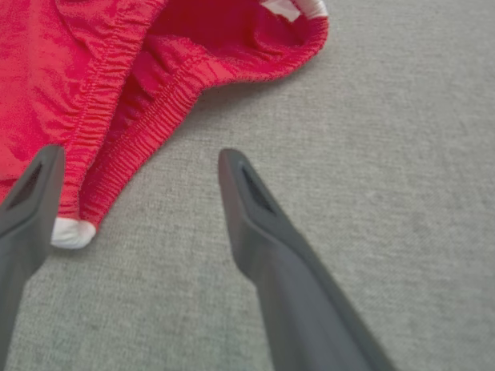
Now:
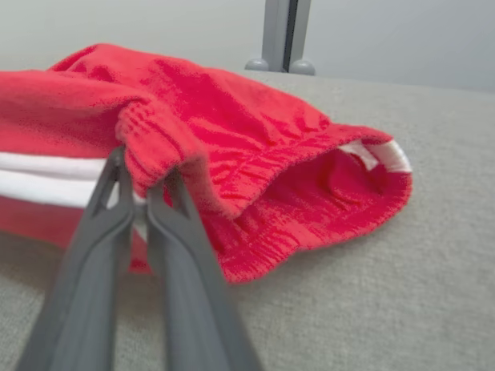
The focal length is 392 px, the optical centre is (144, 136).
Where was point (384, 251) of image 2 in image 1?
[298, 89]
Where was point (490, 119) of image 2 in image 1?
out of view
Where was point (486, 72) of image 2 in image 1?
out of view
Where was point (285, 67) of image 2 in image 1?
out of view
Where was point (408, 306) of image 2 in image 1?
[318, 126]
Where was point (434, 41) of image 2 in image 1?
out of view
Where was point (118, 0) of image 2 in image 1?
out of view
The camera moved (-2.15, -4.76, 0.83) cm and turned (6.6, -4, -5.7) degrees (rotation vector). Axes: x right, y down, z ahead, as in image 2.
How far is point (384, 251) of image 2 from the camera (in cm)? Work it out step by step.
In image 1: (298, 89)
Lens distortion: small
Without the rotation = (298, 89) rotated by (-6.6, 4, 5.7) degrees = (331, 151)
Disparity in y = 151 − 251 = -100 px
Pixels from centre = 151 − 136 = 15 px
Depth = (focal length × move down − pixels from centre × move ahead) / disparity = (392 × (-4.76) − 15 × 0.83) / (-100) = (-1865.92 − 12.45) / (-100) = -1878.37 / (-100) = 18.8 cm
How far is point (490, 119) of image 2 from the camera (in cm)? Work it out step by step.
In image 1: out of view, so can't triangulate
Depth ≈ 26.8 cm
